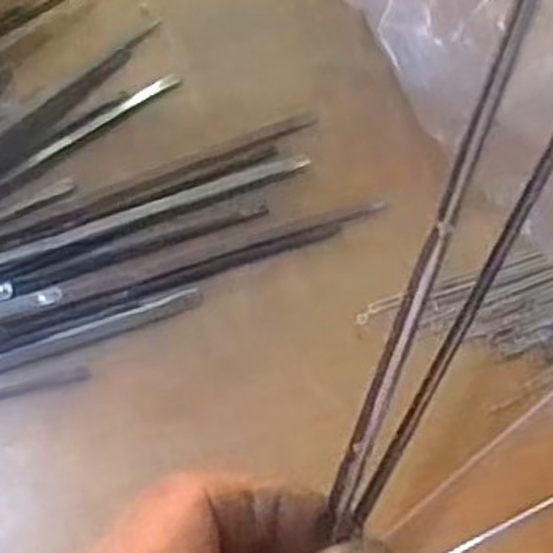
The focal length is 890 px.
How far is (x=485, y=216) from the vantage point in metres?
0.29

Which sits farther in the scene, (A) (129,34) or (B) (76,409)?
(A) (129,34)

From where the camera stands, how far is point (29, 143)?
303mm

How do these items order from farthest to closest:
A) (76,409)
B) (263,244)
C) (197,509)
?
1. (263,244)
2. (76,409)
3. (197,509)

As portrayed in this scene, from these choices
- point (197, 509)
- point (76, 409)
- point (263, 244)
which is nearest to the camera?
point (197, 509)

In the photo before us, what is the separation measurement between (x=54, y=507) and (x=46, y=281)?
6.9 centimetres

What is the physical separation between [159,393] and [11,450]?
0.155ft

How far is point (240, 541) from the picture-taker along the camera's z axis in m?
0.20

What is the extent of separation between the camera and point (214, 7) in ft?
1.11

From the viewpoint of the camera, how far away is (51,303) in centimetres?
28.1

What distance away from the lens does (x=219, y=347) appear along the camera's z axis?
0.29 meters

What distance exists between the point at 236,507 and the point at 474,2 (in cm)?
17.3

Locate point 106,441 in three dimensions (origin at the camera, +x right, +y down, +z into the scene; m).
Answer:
(-0.051, 0.049, 0.271)

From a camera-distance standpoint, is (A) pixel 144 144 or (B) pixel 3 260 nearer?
(B) pixel 3 260

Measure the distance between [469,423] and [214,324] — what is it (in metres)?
0.09

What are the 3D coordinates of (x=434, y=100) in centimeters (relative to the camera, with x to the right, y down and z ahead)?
(5.1, -5.7, 28.8)

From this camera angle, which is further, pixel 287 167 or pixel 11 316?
pixel 287 167

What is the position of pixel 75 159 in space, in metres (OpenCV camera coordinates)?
(-0.071, -0.041, 0.307)

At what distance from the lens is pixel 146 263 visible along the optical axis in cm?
29.5

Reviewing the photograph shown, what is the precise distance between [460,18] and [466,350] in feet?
0.35

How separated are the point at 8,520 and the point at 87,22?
17.9 cm

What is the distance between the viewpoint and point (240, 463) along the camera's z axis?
0.897 feet

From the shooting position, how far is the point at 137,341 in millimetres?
286
